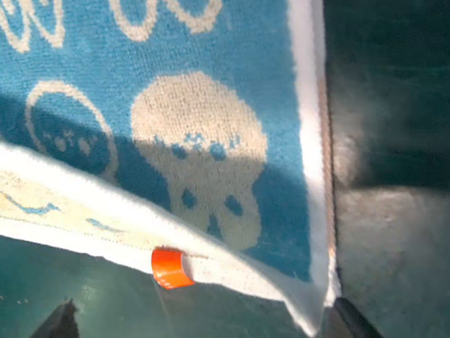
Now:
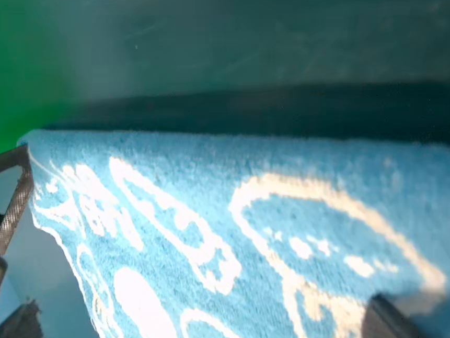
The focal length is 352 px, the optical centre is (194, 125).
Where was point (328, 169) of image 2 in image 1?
out of view
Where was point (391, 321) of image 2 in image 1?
moved
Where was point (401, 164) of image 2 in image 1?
out of view
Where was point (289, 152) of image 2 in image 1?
out of view
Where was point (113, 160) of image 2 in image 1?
out of view
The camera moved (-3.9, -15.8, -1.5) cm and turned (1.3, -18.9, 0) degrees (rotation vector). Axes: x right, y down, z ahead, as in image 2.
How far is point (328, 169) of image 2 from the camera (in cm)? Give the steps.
Same point in image 1: out of view, so can't triangulate
Estimated depth ≈ 8.0 cm
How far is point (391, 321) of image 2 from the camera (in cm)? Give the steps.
Same point in image 1: it moved, so can't triangulate
Estimated depth ≈ 8.3 cm
